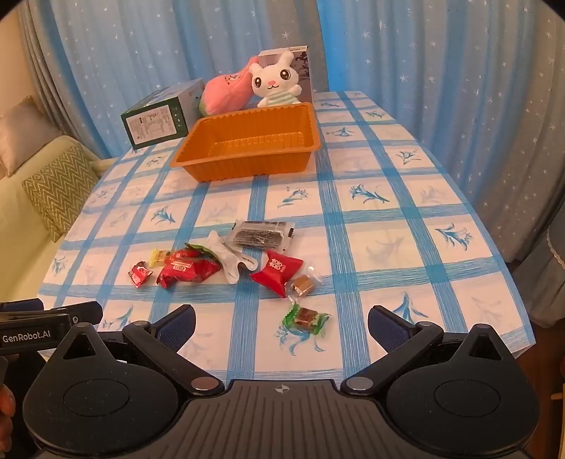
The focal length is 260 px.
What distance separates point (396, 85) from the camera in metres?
0.734

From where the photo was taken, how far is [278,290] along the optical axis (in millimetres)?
292

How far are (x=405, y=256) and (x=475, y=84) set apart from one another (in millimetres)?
852

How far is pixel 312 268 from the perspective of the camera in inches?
12.71

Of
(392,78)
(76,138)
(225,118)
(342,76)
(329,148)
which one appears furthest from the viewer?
(76,138)

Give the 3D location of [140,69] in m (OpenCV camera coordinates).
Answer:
(-0.632, -0.783, 0.865)

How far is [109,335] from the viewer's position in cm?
7.6

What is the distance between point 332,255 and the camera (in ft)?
1.100

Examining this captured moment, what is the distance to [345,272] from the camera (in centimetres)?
31.4

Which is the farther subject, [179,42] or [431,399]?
[179,42]

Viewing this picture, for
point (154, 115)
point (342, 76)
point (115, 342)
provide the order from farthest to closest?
point (342, 76)
point (154, 115)
point (115, 342)

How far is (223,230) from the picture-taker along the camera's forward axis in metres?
0.397

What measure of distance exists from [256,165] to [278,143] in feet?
0.435

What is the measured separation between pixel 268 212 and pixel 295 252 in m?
0.095

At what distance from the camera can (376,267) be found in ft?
1.024

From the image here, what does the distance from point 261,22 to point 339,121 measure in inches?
20.86

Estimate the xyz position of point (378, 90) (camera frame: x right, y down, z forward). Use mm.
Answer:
(339, -540, 768)

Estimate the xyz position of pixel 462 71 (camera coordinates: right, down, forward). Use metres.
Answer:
(0.628, -0.603, 0.603)

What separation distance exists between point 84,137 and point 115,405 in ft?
5.754

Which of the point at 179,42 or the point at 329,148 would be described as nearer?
the point at 329,148

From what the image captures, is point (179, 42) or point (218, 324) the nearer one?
point (218, 324)

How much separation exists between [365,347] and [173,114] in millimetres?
721

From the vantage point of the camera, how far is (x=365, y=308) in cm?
27.8
